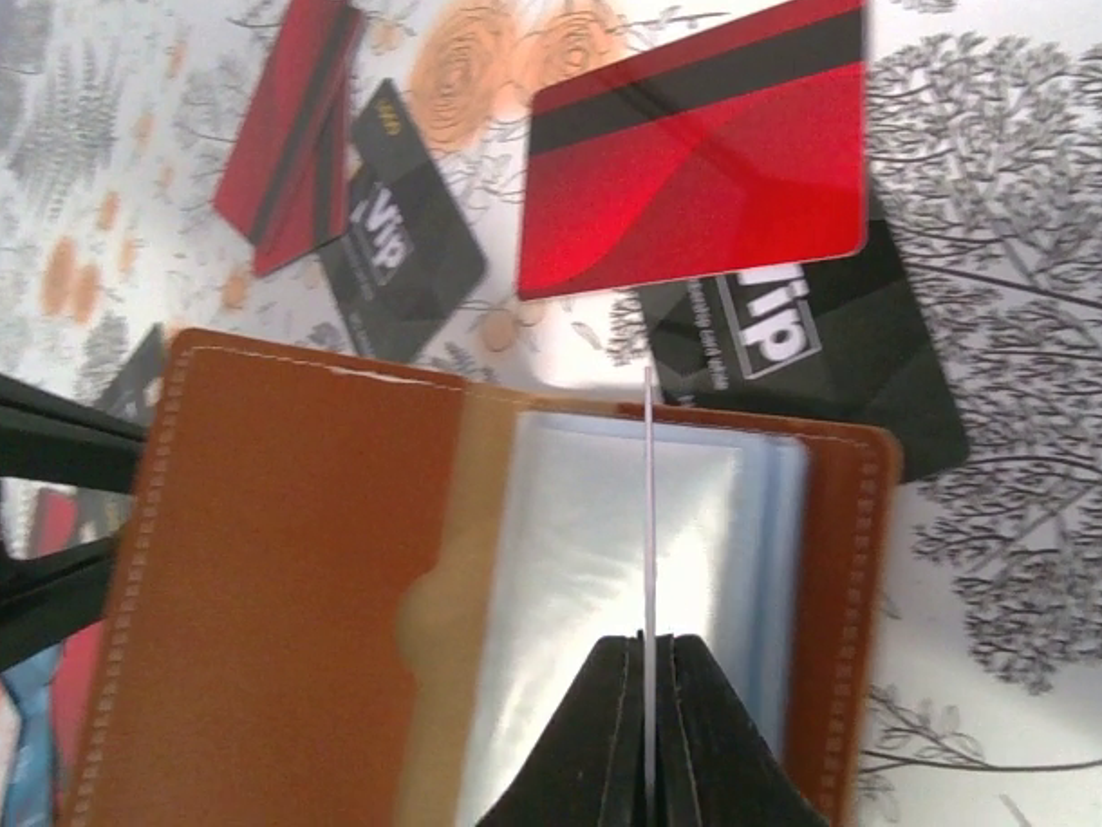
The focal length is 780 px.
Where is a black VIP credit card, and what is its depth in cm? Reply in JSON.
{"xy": [792, 340], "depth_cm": 14.3}
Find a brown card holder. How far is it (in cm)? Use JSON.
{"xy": [282, 701], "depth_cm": 14.3}
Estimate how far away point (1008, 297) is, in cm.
12.2
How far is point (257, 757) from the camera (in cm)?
14.1
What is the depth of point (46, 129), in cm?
42.2
